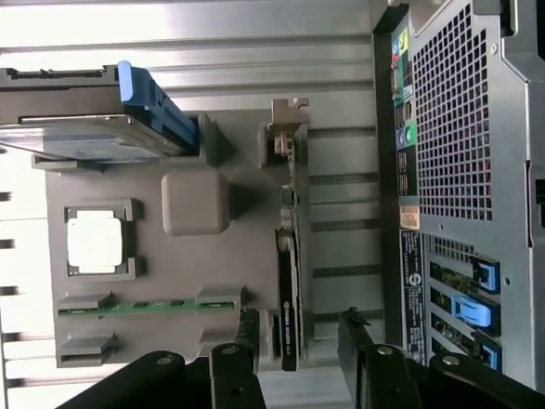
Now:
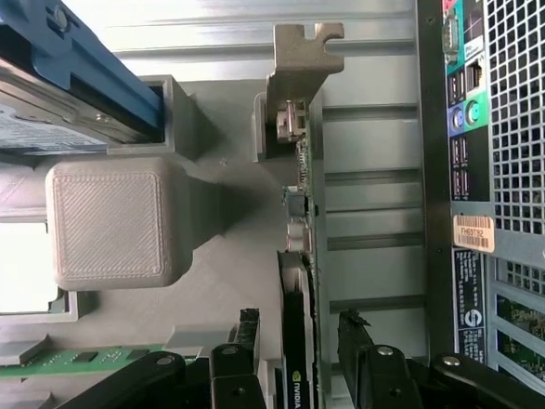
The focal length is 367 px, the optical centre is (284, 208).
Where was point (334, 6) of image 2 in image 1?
[316, 55]
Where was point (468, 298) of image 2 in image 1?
[411, 265]
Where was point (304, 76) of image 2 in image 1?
[288, 124]
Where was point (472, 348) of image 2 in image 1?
[414, 301]
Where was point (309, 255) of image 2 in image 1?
[294, 228]
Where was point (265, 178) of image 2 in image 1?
[266, 179]
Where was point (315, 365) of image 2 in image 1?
[297, 297]
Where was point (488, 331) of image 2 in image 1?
[425, 288]
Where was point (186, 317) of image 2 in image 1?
[209, 279]
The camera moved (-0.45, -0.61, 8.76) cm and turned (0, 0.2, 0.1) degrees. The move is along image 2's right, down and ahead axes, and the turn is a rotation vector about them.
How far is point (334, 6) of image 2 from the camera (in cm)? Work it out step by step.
Same point in image 1: (316, 55)
Lens distortion: small
With the camera's turn undone = (316, 55) rotated by (0, -0.2, -0.1) degrees = (314, 55)
Disparity in y = 55 - 6 = 49 px
Pixels from centre = 55 - 208 = -153 px
Depth = (focal length * move down - pixels from centre * move ahead) / disparity = (367 * (-0.61) - (-153) * 8.76) / 49 = (-223.87 - (-1340.28)) / 49 = 1116.41 / 49 = 22.8 cm
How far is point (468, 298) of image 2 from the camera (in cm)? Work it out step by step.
Same point in image 1: (411, 265)
Lens distortion: small
With the camera's turn undone = (411, 265) rotated by (0, -0.2, -0.1) degrees = (410, 265)
Disparity in x = 410 - 468 = -58 px
Pixels from centre = 410 - 284 = 126 px
Depth = (focal length * move right - pixels from centre * move ahead) / disparity = (367 * (-0.45) - 126 * 8.76) / (-58) = (-165.15 - 1103.76) / (-58) = -1268.91 / (-58) = 21.9 cm
